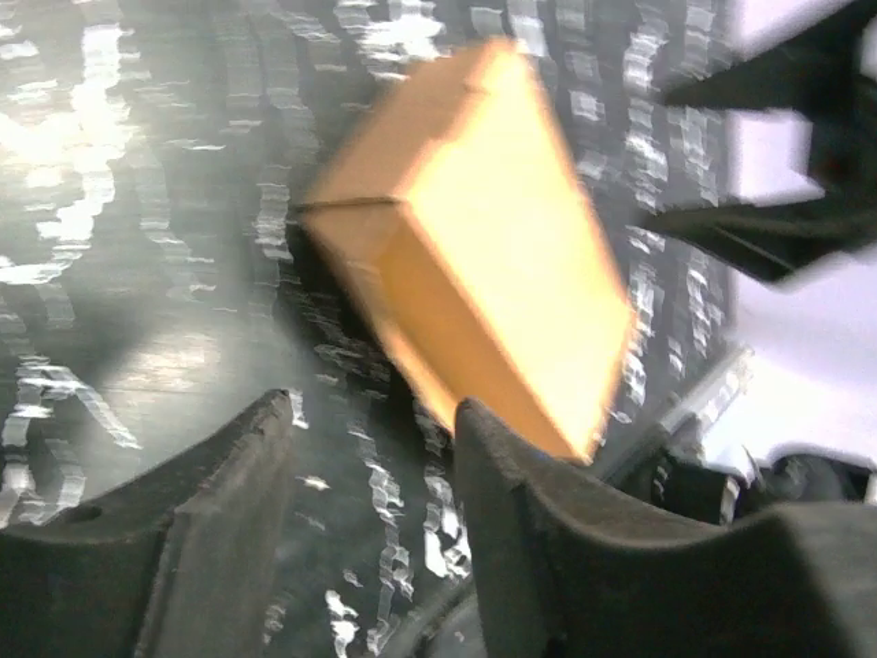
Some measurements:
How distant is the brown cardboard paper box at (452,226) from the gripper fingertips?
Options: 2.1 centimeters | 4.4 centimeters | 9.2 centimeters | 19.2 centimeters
9.2 centimeters
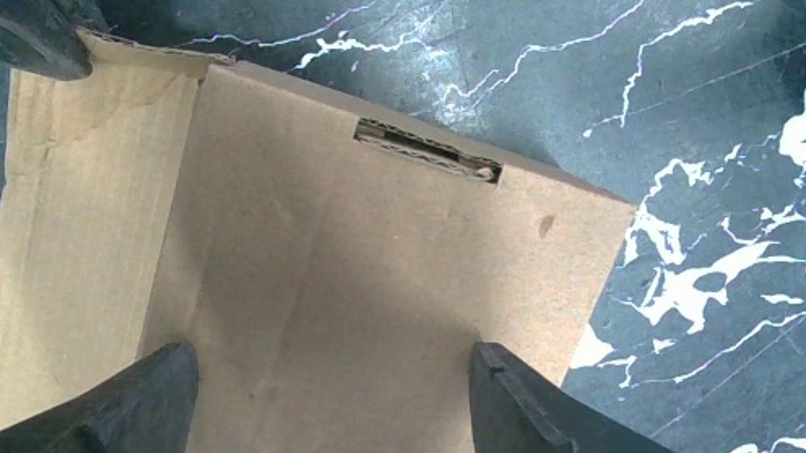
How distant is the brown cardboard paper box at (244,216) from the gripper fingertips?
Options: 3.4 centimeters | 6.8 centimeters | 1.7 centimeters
3.4 centimeters
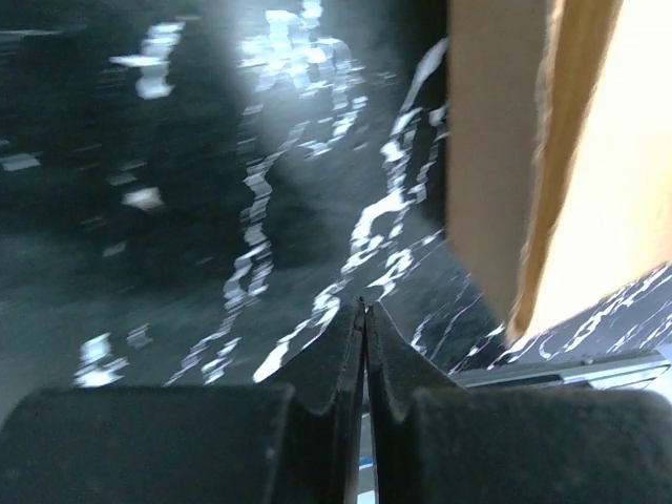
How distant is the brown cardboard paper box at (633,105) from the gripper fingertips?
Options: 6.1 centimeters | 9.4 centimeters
9.4 centimeters
